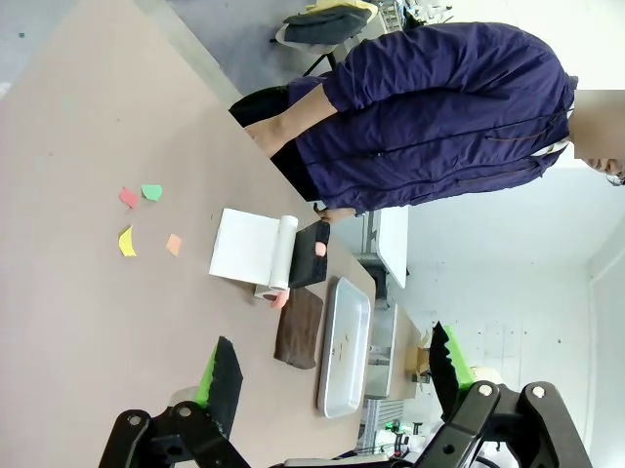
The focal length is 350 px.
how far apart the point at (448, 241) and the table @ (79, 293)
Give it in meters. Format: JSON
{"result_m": 3.97}

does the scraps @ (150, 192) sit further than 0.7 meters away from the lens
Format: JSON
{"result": false}

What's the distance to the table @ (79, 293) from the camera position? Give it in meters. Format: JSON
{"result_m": 0.29}

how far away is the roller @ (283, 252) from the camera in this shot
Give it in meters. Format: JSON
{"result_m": 0.50}

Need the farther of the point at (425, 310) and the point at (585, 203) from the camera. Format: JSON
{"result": "point at (425, 310)"}

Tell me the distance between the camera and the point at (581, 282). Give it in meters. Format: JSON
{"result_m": 3.41}

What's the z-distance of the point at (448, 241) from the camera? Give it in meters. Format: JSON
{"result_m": 3.86}

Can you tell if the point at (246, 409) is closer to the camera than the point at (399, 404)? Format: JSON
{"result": true}

